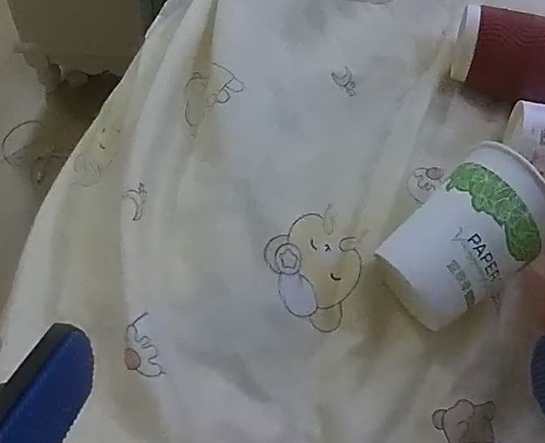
Can you see whether the spot at <292, 37> or the spot at <61, 62> is farther from the camera? -> spot at <61, 62>
Who's closer to the camera, the spot at <518, 99> or the spot at <500, 224>? -> spot at <500, 224>
So how far is the spot at <61, 62> from the spot at <292, 37>, in centimeters? A rough figure will do. Digits only. -> 75
How far apart, point to point, are the spot at <338, 213> and the spot at <483, 23>, in centimeters? A rough figure will do. Digits only. -> 18
farther from camera: the spot at <452, 377> or the spot at <483, 23>? -> spot at <483, 23>
Give me the depth of the spot at <338, 213>. Measure in centimeters. A rough figure will do. Digits only. -> 28
